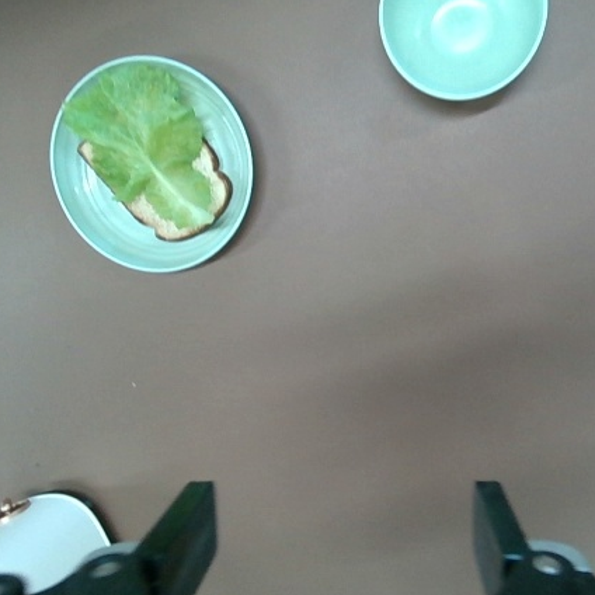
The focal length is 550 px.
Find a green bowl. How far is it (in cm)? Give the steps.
Location: (460, 16)
Edges: (380, 27), (545, 27)
Span in pixels = 545 - 380 = 165 px
Real span: about 13.2 cm
Depth = focal length * real span / span in pixels = 550 * 13.2 / 165 = 44.0 cm
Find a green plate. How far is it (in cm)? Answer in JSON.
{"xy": [96, 214], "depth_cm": 53.5}
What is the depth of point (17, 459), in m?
0.620
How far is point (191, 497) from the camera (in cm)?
14.3
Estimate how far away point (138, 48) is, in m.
0.515
